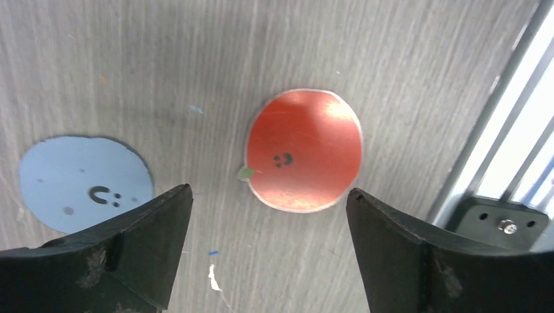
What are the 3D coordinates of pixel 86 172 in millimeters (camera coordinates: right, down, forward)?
(-122, 8, 183)

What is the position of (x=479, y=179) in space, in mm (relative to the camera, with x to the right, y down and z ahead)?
(149, 14, 203)

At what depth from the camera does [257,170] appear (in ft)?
0.625

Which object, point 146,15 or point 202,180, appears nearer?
point 146,15

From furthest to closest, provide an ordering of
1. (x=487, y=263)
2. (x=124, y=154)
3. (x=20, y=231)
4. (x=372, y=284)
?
(x=20, y=231)
(x=124, y=154)
(x=372, y=284)
(x=487, y=263)

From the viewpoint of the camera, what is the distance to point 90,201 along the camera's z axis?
19.2cm

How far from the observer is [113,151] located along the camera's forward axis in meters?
0.178

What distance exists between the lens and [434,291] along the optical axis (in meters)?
0.070

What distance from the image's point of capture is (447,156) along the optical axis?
193 mm

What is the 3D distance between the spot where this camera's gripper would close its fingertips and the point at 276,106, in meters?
0.055

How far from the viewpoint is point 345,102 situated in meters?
0.174

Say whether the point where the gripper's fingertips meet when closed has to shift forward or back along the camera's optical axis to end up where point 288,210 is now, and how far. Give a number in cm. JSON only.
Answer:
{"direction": "forward", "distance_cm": 5.6}

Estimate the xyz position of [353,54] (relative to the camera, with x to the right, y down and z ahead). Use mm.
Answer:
(46, -61, 162)

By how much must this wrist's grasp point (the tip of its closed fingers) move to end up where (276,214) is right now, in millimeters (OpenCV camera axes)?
(5, 22, 57)

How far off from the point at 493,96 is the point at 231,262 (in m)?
0.217

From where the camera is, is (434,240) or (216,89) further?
(216,89)

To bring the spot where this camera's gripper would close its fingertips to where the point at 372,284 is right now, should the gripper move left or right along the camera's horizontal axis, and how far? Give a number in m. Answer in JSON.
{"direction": "right", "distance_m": 0.043}

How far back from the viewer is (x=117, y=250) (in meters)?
0.080

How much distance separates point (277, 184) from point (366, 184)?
6.3 centimetres

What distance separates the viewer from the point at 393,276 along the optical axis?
0.305ft

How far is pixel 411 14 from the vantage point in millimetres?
155

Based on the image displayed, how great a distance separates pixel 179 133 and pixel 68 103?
0.216 ft

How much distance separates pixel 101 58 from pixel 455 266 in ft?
0.605

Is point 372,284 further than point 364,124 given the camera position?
No

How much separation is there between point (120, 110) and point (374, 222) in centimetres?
15.4

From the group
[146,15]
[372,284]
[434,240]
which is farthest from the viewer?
[146,15]

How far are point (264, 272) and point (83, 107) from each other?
0.175m
